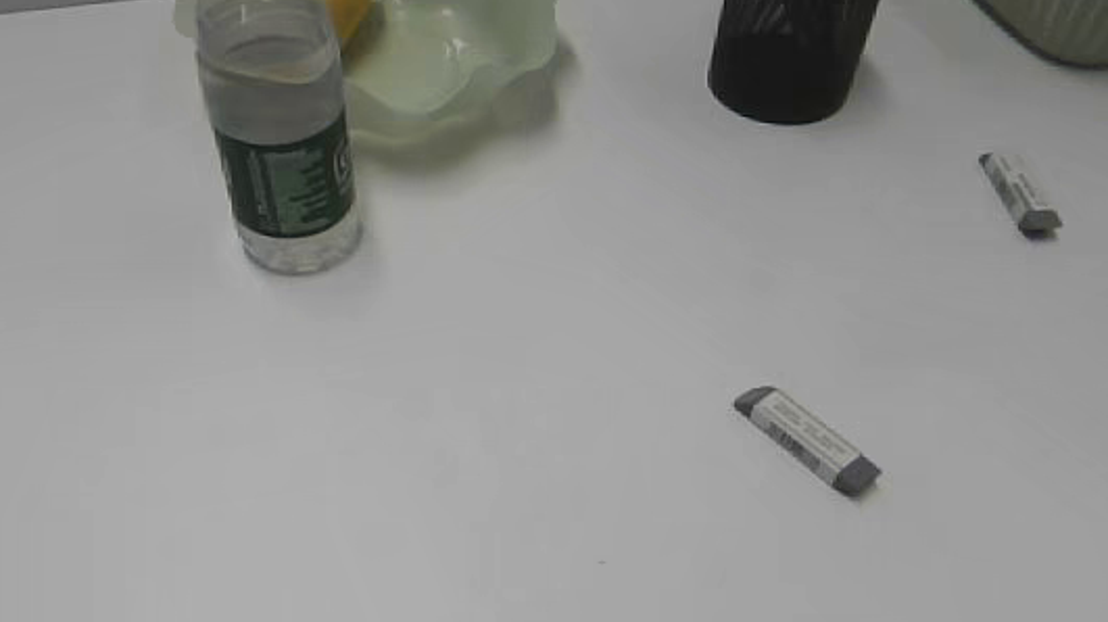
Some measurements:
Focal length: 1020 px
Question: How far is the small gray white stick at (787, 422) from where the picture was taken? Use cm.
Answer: I'd say 42.8 cm.

